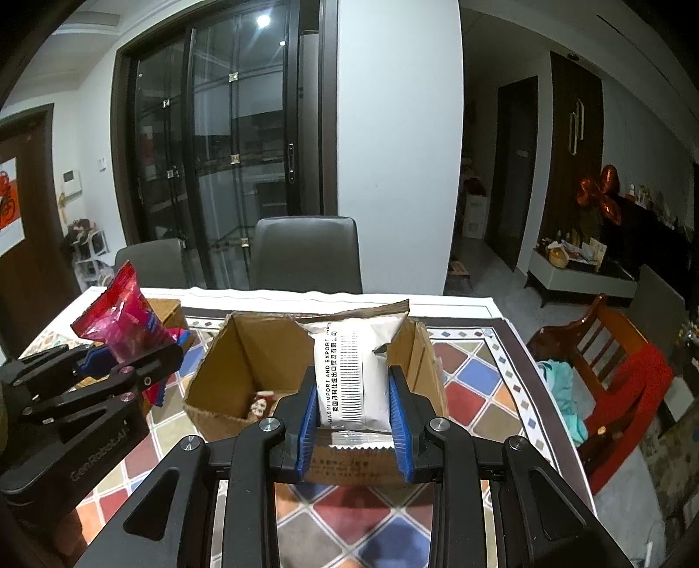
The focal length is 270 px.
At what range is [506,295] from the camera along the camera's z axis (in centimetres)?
205.5

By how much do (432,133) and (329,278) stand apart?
84.7 centimetres

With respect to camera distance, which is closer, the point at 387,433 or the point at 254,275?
the point at 387,433

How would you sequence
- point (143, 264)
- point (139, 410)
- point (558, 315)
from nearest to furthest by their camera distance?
point (139, 410) → point (143, 264) → point (558, 315)

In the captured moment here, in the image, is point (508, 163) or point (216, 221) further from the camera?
point (508, 163)

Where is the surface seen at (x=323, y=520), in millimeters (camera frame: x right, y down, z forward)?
(-34, 248, 228)

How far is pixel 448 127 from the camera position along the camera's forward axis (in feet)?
3.329

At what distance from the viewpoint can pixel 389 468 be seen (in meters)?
0.219

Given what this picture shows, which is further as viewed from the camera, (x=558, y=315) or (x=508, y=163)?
(x=508, y=163)

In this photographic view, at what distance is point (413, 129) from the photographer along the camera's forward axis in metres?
1.040

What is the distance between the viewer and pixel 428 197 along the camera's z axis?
1.212m

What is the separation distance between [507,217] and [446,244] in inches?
76.05

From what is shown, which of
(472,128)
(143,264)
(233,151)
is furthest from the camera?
(472,128)

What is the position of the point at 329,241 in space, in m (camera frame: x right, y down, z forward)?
(-0.078, -0.195, 0.875)

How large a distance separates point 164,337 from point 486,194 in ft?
11.917

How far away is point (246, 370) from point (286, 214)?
4.071 ft

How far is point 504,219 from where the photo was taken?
8.788ft

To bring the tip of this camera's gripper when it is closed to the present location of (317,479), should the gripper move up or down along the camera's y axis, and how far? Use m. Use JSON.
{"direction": "down", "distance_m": 0.162}

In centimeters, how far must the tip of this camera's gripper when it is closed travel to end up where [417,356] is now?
19.1

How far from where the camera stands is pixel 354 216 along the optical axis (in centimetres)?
128.8

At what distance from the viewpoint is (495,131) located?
2.468m

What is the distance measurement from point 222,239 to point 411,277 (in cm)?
118.2

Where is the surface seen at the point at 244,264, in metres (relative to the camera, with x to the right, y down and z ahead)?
(-0.702, -0.234, 1.631)

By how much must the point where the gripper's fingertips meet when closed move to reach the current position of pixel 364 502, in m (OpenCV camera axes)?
(0.011, 0.198, 0.120)

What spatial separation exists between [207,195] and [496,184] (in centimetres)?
308.3

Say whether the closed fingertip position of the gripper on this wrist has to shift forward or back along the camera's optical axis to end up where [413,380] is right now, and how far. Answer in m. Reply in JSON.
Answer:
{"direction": "forward", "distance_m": 0.191}

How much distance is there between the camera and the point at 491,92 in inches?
91.06
